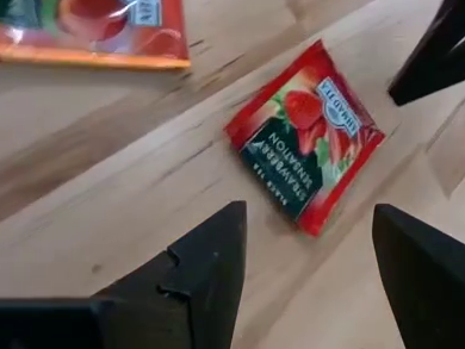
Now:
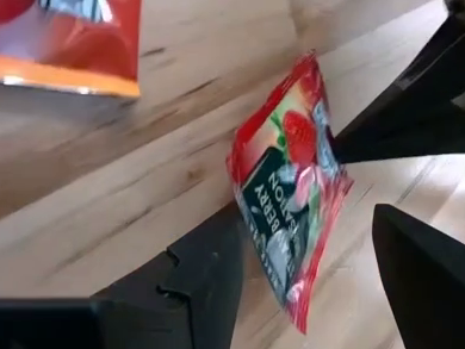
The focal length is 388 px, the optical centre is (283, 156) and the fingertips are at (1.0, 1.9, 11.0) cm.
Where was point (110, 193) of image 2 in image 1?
[184, 132]
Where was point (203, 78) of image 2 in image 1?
[232, 55]
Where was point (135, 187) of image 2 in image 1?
[199, 128]
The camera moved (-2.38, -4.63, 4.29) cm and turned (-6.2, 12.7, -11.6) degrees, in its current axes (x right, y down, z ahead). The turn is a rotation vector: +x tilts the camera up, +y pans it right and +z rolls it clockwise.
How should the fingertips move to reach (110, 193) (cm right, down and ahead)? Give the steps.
Same point in image 1: (184, 132)
Lens distortion: small
With the camera's turn undone = (184, 132) rotated by (6.2, -12.7, 11.6) degrees = (96, 55)
Parallax in y = 55 - 193 = -138 px
Pixels from centre = 55 - 156 = -101 px
Depth = (focal length * move down - pixels from centre * move ahead) / parallax = (388 * (-4.63) - (-101) * 4.29) / (-138) = (-1796.44 - (-433.29)) / (-138) = -1363.15 / (-138) = 9.9 cm
Right of the camera = (x - centre x) * depth / focal length = (110 - 283) * 9.9 / 388 = -4.4 cm
Down from the camera = (y - centre y) * depth / focal length = (193 - 156) * 9.9 / 388 = 0.9 cm
Offset = (right, down, depth) - fingertips = (-4.4, 0.9, 9.9) - (1.0, 1.9, 11.0) = (-5.4, -1.0, -1.1) cm
Between the fingers? no
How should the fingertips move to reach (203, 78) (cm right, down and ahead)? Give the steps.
Same point in image 1: (232, 55)
Lens distortion: small
With the camera's turn undone = (232, 55) rotated by (6.2, -12.7, 11.6) degrees = (166, -16)
Parallax in y = -16 - 78 = -94 px
Pixels from centre = -16 - 156 = -172 px
Depth = (focal length * move down - pixels from centre * move ahead) / parallax = (388 * (-4.63) - (-172) * 4.29) / (-94) = (-1796.44 - (-737.88)) / (-94) = -1058.56 / (-94) = 11.3 cm
Right of the camera = (x - centre x) * depth / focal length = (203 - 283) * 11.3 / 388 = -2.3 cm
Down from the camera = (y - centre y) * depth / focal length = (78 - 156) * 11.3 / 388 = -2.3 cm
Offset = (right, down, depth) - fingertips = (-2.3, -2.3, 11.3) - (1.0, 1.9, 11.0) = (-3.3, -4.2, 0.3) cm
Between the fingers? no
